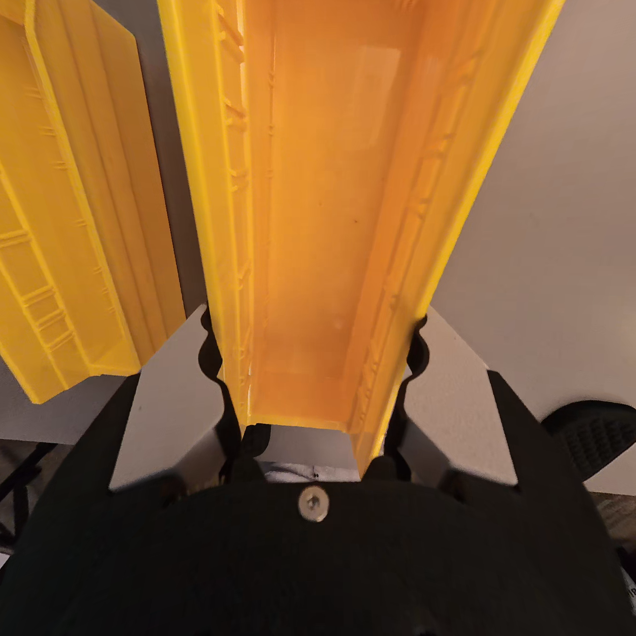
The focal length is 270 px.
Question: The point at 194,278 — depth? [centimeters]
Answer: about 27.8 cm

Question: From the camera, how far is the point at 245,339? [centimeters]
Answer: about 18.1 cm

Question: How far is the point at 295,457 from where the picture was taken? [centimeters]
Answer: about 44.1 cm

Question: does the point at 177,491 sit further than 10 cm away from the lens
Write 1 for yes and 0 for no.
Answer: 0

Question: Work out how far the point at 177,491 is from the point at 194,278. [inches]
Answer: about 9.9 in

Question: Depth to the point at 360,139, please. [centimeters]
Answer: about 18.2 cm

